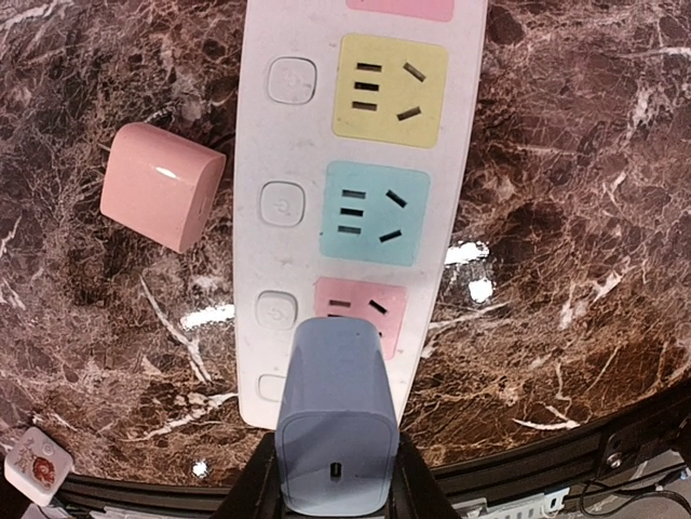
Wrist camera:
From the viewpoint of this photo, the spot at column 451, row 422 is 0.20 m away.
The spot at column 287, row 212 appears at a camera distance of 0.13 m.
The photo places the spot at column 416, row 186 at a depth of 0.12 m.
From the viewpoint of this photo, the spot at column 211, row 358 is 0.19 m away.
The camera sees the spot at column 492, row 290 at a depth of 0.16 m.
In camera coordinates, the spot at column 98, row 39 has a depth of 0.13 m.
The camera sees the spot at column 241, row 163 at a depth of 0.12 m.
